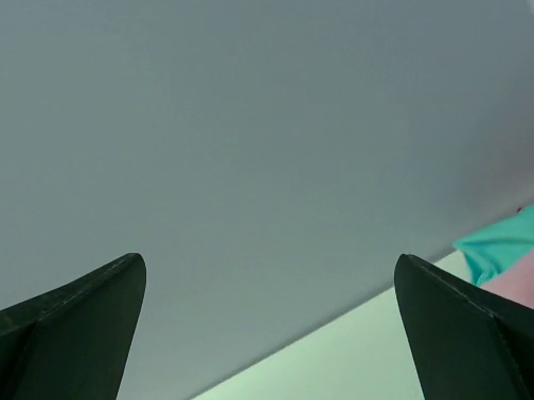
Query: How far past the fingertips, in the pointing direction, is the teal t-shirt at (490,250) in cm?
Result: 19.4
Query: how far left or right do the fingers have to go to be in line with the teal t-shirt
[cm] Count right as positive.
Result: 26.4
